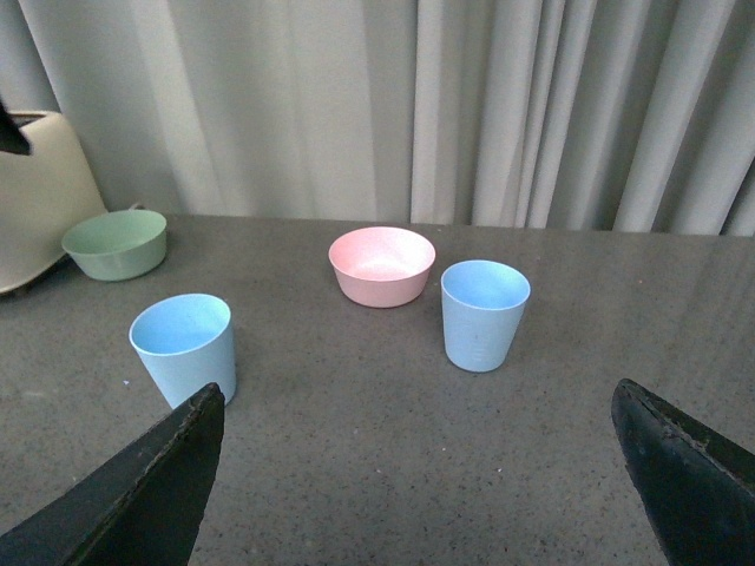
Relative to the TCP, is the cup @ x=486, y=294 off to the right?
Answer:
yes
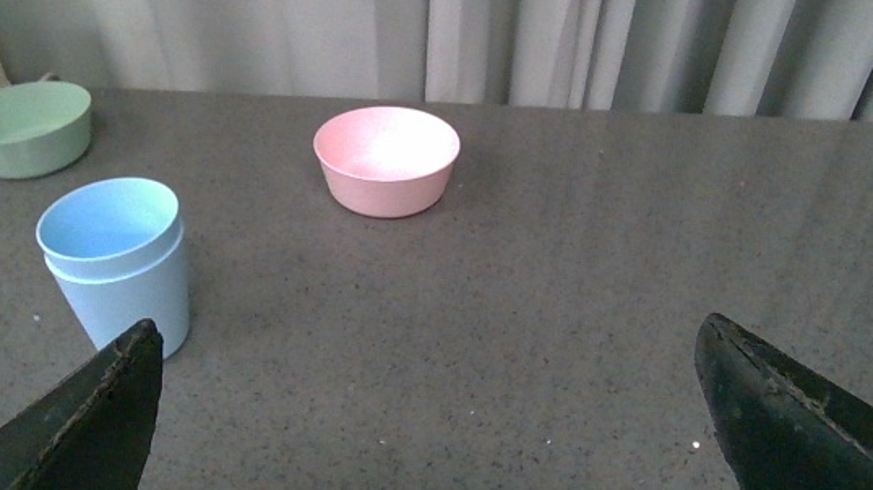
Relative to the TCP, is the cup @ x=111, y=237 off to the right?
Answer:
no
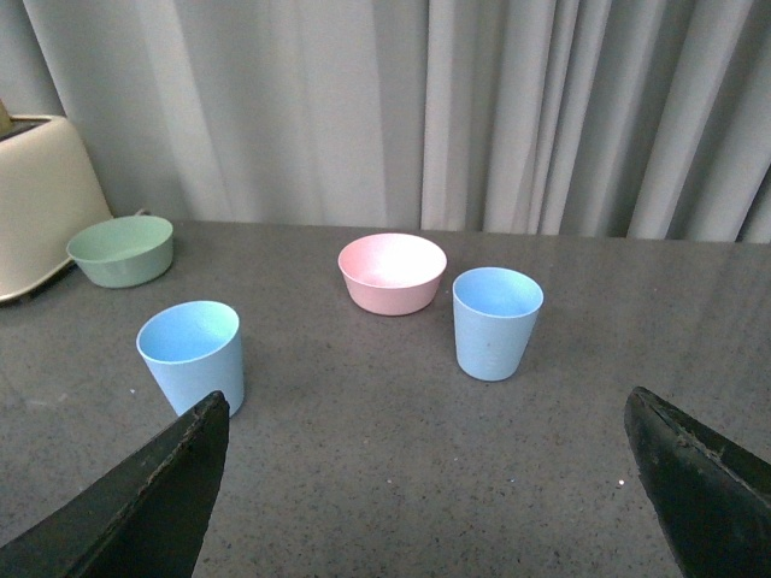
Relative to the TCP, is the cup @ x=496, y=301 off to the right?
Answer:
yes
